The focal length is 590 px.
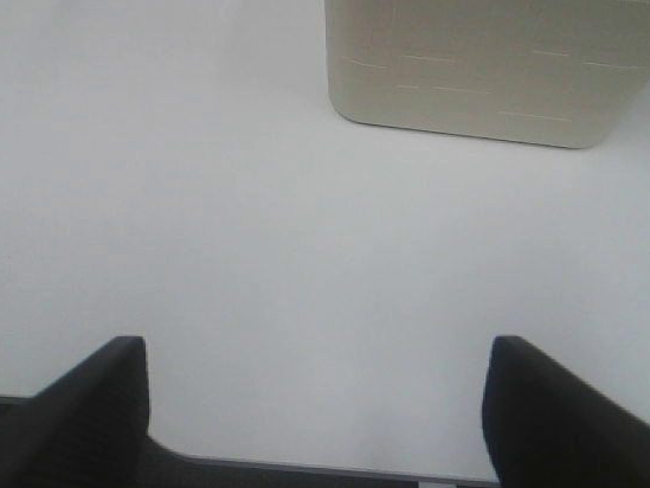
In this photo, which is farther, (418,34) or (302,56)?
(302,56)

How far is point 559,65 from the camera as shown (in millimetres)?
367

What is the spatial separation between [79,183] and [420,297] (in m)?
0.253

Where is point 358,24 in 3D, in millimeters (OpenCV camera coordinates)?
(20, -135, 360)

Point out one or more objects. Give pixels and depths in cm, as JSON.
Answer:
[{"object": "beige bin", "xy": [494, 44], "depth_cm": 35.8}]

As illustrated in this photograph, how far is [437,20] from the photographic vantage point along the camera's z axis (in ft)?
1.144

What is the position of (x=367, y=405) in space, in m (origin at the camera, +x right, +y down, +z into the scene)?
(0.024, 0.091, 0.337)

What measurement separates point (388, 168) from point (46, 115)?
0.268 metres

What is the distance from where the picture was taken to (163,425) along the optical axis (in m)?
0.329

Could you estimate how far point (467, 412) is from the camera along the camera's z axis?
13.26 inches

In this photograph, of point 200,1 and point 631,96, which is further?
point 200,1

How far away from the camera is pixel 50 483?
8.0 cm

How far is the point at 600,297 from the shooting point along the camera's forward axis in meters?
0.380

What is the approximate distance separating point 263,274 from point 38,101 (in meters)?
0.243

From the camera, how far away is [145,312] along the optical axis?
36.7 cm

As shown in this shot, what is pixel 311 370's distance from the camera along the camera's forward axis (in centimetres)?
34.8

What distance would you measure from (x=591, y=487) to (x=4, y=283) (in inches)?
14.90

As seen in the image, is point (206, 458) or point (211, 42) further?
point (211, 42)
